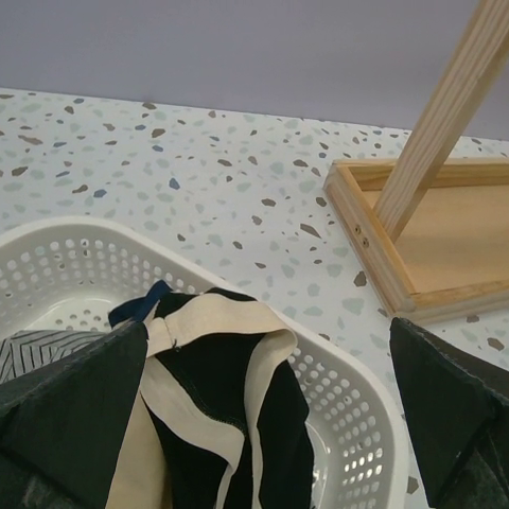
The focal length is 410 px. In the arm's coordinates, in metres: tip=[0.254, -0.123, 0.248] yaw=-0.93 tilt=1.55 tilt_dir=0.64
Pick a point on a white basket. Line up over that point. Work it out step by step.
White basket: at (55, 273)
Where the gripper would land: (229, 432)
Gap right in the image ≈ -0.160 m
Gap up in the image ≈ 0.152 m
Image right, in the arm's axes = (cos(yaw), sin(yaw)) = (cos(-0.93), sin(-0.93)) = (0.598, -0.802)
Image up, in the arm's axes = (-sin(yaw), cos(yaw)) = (0.802, 0.598)
Move = gap right × image right + gap up × image up = -0.160 × (0.598, -0.802) + 0.152 × (0.802, 0.598) = (0.026, 0.219) m
New position = tip + move = (0.254, -0.123) + (0.026, 0.219) = (0.280, 0.096) m
Length of the move = √(0.026² + 0.219²) = 0.221 m
Lined up before moving (within 0.02 m)? 0.221 ≥ 0.02, so no
